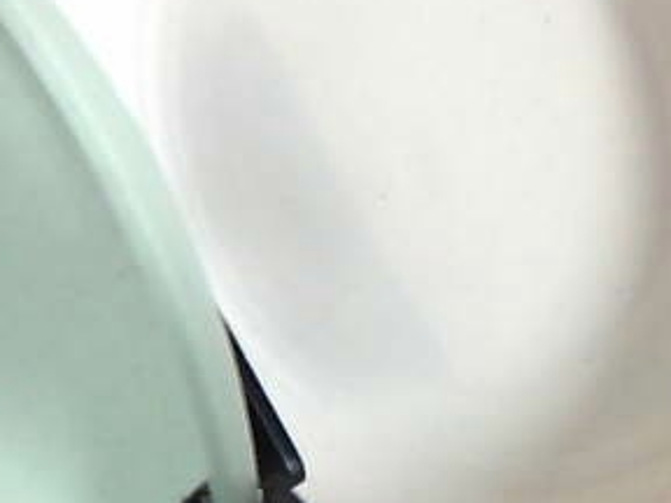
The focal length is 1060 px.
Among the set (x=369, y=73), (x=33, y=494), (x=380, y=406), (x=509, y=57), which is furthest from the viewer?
(x=380, y=406)

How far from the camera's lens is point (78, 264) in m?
0.143

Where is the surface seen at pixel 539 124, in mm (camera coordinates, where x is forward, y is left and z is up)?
(214, -40, 25)

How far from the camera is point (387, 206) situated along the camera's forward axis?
0.799 feet

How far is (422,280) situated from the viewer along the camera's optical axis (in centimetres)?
24.4

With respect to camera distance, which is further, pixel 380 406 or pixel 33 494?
pixel 380 406

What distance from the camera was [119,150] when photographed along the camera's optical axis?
11.5cm

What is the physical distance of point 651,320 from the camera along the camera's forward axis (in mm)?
211

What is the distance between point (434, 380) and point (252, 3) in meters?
0.097

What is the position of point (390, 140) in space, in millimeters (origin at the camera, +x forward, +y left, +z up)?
(237, -12, 24)

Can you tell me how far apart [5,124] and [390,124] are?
0.362ft

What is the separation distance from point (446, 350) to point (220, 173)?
0.241 ft

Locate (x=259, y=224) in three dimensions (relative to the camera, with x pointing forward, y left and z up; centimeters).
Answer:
(26.8, 1.9, 0.7)

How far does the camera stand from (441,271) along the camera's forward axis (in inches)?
9.45

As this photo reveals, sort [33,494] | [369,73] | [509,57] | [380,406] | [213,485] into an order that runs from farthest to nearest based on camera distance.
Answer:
[380,406]
[369,73]
[509,57]
[33,494]
[213,485]

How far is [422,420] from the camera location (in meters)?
0.254

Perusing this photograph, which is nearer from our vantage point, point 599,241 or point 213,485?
point 213,485

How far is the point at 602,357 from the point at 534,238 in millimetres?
27

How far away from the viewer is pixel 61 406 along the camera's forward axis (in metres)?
0.152

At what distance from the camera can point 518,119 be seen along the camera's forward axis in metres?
0.216

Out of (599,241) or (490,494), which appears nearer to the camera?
(599,241)

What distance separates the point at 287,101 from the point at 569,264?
77 millimetres
